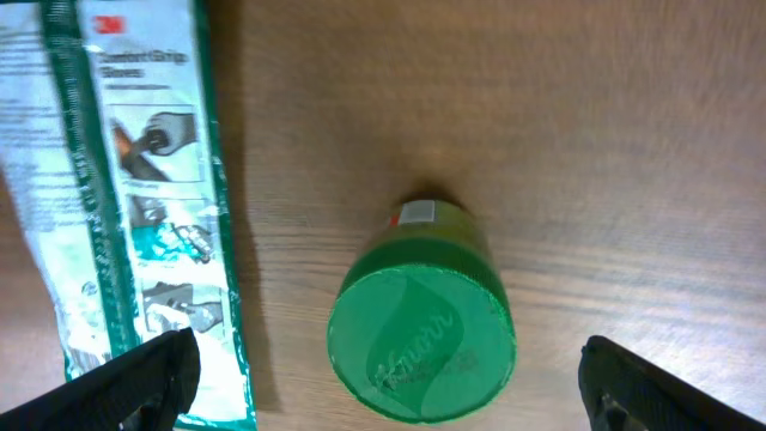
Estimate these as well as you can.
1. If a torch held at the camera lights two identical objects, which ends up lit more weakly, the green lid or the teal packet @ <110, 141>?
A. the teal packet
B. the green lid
A.
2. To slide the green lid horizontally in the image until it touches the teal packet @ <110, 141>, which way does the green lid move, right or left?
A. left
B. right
A.
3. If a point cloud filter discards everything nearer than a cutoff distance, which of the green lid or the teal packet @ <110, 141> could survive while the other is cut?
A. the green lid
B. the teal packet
B.
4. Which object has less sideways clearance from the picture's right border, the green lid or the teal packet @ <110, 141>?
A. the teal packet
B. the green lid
B.
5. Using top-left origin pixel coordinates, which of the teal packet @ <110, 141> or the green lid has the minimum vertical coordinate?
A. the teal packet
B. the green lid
A.
